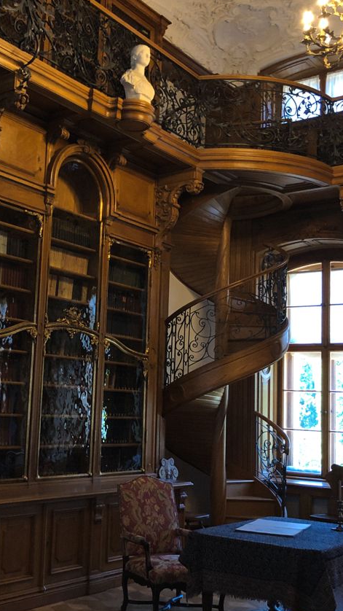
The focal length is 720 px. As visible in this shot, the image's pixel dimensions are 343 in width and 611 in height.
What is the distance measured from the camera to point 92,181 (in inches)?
277

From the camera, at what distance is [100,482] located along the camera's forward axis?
6.68 meters

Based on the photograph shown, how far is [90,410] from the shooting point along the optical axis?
6727 millimetres

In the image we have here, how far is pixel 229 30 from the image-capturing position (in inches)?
389

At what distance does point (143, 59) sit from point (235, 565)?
4.35 metres

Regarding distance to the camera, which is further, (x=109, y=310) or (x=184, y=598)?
(x=109, y=310)

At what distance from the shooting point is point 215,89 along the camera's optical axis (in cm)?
811

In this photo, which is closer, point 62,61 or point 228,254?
point 62,61

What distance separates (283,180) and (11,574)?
491 centimetres

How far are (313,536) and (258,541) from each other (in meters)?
0.47

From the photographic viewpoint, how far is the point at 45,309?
249 inches

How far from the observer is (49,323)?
634 centimetres

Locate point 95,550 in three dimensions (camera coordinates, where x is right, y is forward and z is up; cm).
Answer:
(-67, 632, -215)

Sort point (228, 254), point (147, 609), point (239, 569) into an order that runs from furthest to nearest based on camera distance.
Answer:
point (228, 254) > point (147, 609) > point (239, 569)

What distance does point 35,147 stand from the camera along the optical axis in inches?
250

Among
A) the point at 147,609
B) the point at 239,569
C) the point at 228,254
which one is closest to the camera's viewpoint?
the point at 239,569

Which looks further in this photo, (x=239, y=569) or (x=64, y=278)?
(x=64, y=278)

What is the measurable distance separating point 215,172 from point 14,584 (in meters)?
4.54

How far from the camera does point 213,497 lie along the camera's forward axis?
26.4 ft

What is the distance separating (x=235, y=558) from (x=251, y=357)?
3.33 metres

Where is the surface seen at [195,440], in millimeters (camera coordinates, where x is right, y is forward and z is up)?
(263, 7869, -1469)

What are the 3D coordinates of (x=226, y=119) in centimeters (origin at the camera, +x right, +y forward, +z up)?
(66, 871, 224)

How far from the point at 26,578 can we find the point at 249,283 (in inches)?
192
